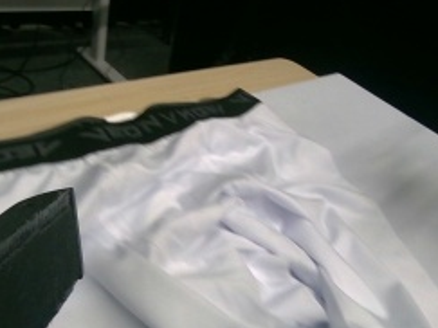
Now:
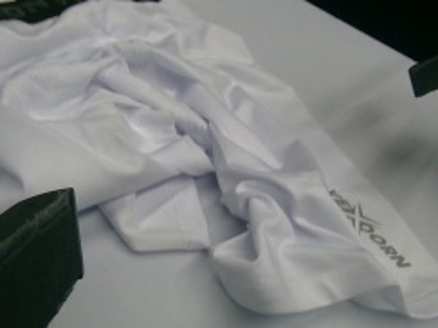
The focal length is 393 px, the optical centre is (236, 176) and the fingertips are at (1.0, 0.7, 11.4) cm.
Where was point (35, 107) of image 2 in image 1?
[171, 257]
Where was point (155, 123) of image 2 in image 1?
[272, 267]
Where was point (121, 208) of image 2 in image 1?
out of view
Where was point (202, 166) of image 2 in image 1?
[317, 317]
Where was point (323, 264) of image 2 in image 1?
out of view
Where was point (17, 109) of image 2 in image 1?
[162, 266]
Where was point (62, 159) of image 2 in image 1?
[208, 327]
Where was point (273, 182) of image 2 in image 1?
out of view
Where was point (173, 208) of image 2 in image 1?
out of view
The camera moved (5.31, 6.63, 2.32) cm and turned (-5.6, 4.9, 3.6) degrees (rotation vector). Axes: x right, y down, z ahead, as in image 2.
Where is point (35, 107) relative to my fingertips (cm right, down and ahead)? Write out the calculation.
Match in image 1: (171, 257)
Lens distortion: small
With the camera's turn undone = (171, 257) rotated by (5.6, -4.9, -3.6) degrees = (141, 224)
Parallax in y = 224 − 107 = 117 px
Pixels from centre = 224 − 176 = 48 px
Depth = (focal length × move down − pixels from centre × move ahead) / parallax = (393 × 6.63 − 48 × 2.32) / 117 = (2605.59 − 111.36) / 117 = 2494.23 / 117 = 21.3 cm
Right of the camera ≈ -11.0 cm
Down from the camera ≈ -3.8 cm
Offset = (right, down, depth) − fingertips = (-11.0, -3.8, 21.3) − (1.0, 0.7, 11.4) = (-12.0, -4.5, 9.9) cm
Between the fingers? no
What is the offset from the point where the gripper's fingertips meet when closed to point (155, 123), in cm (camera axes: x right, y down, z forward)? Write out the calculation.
Match in image 1: (272, 267)
Lens distortion: small
With the camera's turn undone = (272, 267) rotated by (5.6, -4.9, -3.6) degrees = (242, 226)
Parallax in y = 226 − 123 = 103 px
Pixels from centre = 226 − 176 = 50 px
Depth = (focal length × move down − pixels from centre × move ahead) / parallax = (393 × 6.63 − 50 × 2.32) / 103 = (2605.59 − 116) / 103 = 2489.59 / 103 = 24.2 cm
Right of the camera = (x − centre x) × depth / focal length = (155 − 236) × 24.2 / 393 = -5.0 cm
Down from the camera = (y − centre y) × depth / focal length = (123 − 176) × 24.2 / 393 = -3.3 cm
Offset = (right, down, depth) − fingertips = (-5.0, -3.3, 24.2) − (1.0, 0.7, 11.4) = (-6.0, -4.0, 12.8) cm
Between the fingers? no
